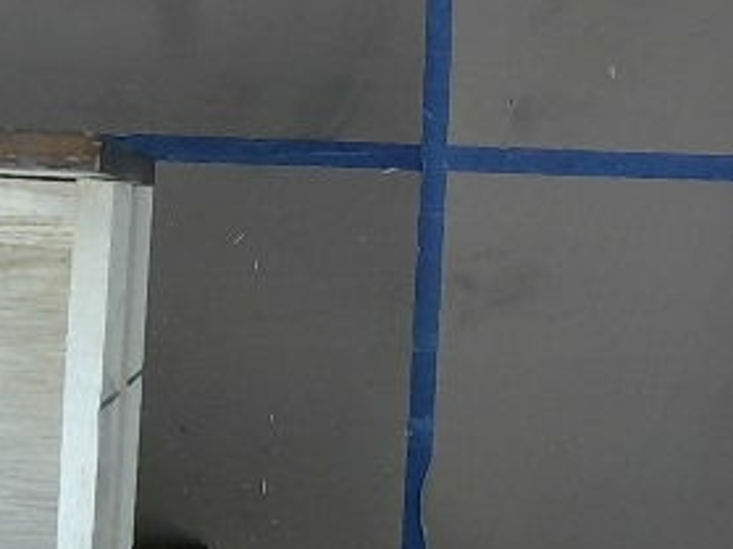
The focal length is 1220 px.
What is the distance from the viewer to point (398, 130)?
459 mm

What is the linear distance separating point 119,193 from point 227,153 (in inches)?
6.05

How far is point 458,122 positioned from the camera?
1.506 feet

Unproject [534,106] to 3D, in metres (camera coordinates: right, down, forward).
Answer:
(0.064, -0.064, 0.459)

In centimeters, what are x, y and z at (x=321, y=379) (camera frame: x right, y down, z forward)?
(-1.7, 4.0, 47.2)

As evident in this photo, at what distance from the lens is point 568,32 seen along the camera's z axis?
1.492 feet

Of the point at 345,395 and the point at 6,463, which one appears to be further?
the point at 345,395

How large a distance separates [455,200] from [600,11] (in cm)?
8.9

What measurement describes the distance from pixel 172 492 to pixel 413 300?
0.393 feet

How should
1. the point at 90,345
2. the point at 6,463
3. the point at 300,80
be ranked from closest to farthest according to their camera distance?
1. the point at 90,345
2. the point at 6,463
3. the point at 300,80

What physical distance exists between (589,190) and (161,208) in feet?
0.534

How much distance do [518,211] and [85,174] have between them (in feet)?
0.707

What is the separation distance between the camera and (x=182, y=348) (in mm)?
469

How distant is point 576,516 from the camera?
481 millimetres

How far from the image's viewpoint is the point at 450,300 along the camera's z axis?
1.537ft

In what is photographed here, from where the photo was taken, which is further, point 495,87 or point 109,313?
point 495,87

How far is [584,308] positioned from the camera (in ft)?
1.540

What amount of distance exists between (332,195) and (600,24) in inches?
4.71

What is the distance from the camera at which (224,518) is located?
18.85 inches

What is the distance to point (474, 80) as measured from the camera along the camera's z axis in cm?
45.7

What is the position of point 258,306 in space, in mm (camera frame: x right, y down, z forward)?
(-41, 12, 468)

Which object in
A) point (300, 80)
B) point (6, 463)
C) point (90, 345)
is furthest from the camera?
point (300, 80)
